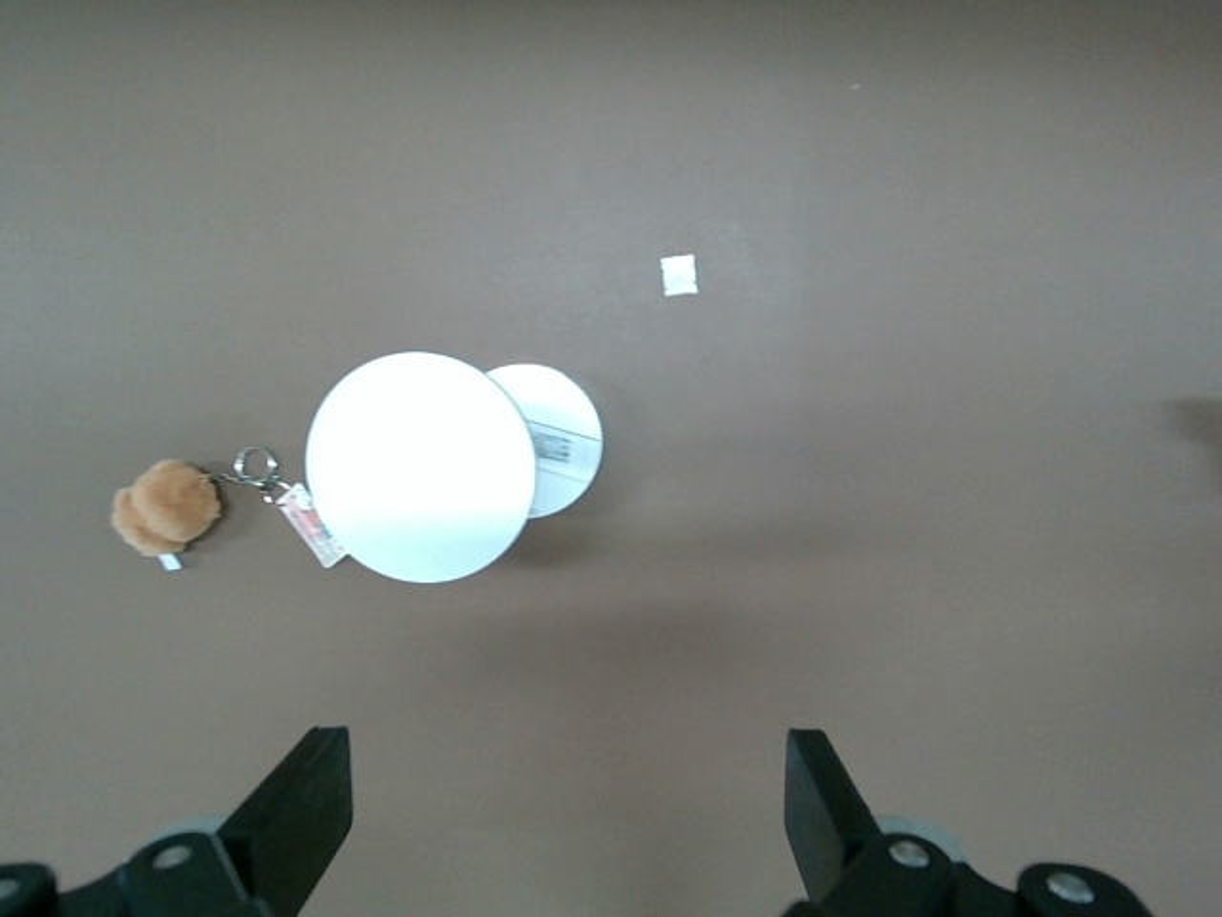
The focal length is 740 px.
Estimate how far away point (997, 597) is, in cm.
60.7
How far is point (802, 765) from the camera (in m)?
0.134
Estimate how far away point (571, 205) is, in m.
0.572
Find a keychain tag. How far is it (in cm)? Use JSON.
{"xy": [294, 501], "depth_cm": 60.4}
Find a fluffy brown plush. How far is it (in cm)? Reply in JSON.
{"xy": [172, 505], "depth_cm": 56.9}
